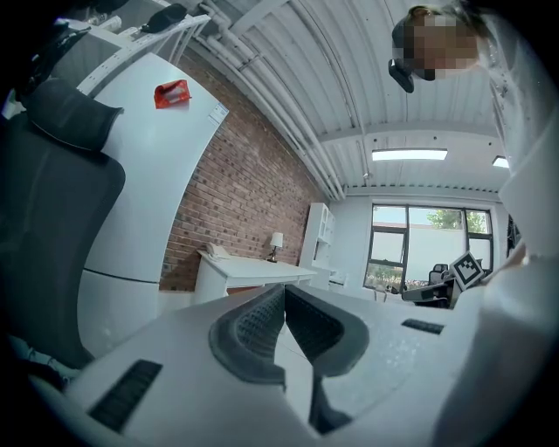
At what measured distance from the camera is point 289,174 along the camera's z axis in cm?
198.1

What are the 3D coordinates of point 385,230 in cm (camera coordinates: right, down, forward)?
(260.4, 21.0, 277.8)

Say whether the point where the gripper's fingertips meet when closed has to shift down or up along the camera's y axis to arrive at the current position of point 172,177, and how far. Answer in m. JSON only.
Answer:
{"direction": "up", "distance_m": 0.214}

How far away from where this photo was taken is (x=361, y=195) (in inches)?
122.84

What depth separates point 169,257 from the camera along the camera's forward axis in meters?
0.83

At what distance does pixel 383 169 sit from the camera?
7.330 feet

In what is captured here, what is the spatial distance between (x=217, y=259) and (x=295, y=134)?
1.87 meters

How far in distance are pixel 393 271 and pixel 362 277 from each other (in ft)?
2.74

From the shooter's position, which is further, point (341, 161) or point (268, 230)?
point (341, 161)

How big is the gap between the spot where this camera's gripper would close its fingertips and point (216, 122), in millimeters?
703

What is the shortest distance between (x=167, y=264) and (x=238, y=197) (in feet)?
2.88

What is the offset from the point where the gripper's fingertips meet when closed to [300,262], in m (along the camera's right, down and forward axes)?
(0.326, 0.658, 2.119)

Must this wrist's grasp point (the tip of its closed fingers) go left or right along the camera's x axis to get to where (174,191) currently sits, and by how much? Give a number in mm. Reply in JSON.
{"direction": "left", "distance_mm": 399}

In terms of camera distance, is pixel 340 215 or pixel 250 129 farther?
pixel 340 215

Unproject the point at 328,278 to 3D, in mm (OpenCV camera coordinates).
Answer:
(728, 860, 1851)

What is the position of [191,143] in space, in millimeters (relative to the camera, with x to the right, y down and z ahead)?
(-356, -313, 424)

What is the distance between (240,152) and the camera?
127.0cm

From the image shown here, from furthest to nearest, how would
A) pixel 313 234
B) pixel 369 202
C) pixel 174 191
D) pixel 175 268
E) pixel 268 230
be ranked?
pixel 369 202 → pixel 313 234 → pixel 268 230 → pixel 175 268 → pixel 174 191

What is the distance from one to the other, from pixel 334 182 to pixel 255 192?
1918 mm

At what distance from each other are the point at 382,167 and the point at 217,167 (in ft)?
9.57

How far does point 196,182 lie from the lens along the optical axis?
968 mm

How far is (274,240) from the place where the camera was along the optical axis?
5.298ft

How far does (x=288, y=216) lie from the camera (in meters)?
2.03

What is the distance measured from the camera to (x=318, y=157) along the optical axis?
2.15 metres

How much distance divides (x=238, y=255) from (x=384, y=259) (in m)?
3.27

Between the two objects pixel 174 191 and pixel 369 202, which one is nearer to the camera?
pixel 174 191

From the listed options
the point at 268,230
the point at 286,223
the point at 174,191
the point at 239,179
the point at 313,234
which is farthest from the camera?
the point at 313,234
